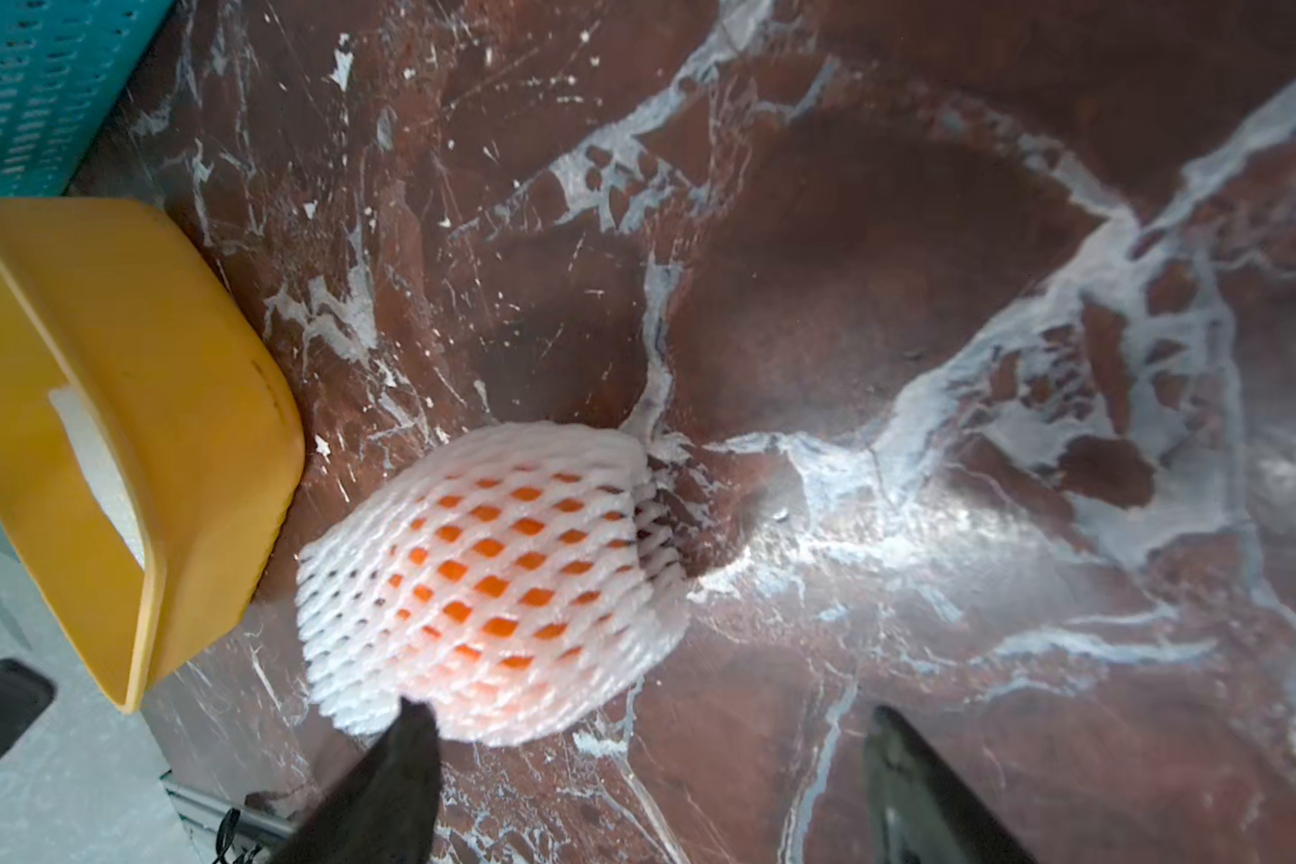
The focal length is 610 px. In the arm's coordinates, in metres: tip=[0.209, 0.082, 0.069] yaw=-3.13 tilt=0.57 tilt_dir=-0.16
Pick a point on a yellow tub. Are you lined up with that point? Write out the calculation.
Yellow tub: at (89, 308)
Where the gripper would land: (792, 521)
Error right in the image ≈ -0.231 m
Error up in the image ≈ 0.027 m
Image right, in the arm's axes = (cos(yaw), sin(yaw)) = (cos(-3.13), sin(-3.13)) = (-1.000, -0.012)
Image up, in the arm's axes = (-sin(yaw), cos(yaw)) = (0.012, -1.000)
Move = error right × image right + error up × image up = -0.231 × (-1.000, -0.012) + 0.027 × (0.012, -1.000) = (0.231, -0.024) m
Target = tip + move = (0.209, 0.082) + (0.231, -0.024) = (0.440, 0.058) m
Length of the move = √(0.231² + (-0.024)²) = 0.232 m
Lined up (within 0.02 m)? 0.232 ≥ 0.02, so no
